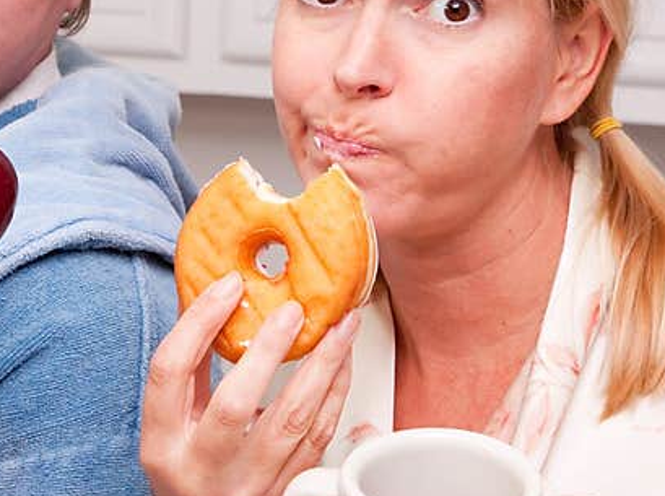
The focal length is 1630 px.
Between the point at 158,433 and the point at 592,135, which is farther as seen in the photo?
the point at 592,135

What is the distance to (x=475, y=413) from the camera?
116cm

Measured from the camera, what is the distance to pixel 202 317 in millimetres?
855

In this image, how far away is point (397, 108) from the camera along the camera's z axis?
3.29ft

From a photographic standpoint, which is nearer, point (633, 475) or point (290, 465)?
point (290, 465)

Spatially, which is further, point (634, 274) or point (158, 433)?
point (634, 274)

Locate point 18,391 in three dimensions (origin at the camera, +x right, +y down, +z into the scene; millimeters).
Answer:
(-186, 85, 960)

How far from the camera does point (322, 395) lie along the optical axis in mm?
869

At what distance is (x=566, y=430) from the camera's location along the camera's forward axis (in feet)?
3.52

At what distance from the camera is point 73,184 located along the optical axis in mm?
1039

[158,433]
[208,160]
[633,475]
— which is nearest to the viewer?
[158,433]

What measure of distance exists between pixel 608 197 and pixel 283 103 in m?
0.27

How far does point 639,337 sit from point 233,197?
32 cm

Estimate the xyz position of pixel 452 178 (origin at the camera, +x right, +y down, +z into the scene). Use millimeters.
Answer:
(76, -44, 1040)

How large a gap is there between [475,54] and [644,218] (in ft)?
0.69

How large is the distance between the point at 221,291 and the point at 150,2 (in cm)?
178

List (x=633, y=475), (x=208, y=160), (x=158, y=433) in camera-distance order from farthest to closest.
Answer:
(x=208, y=160)
(x=633, y=475)
(x=158, y=433)

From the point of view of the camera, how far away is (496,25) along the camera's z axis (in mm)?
1028

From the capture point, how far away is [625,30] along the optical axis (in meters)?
1.14

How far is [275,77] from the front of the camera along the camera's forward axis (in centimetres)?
106

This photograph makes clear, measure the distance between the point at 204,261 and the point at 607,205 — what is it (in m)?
0.38

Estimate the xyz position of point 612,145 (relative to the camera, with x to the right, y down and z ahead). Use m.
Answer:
(0.20, -0.07, 1.18)

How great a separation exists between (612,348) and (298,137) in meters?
0.25
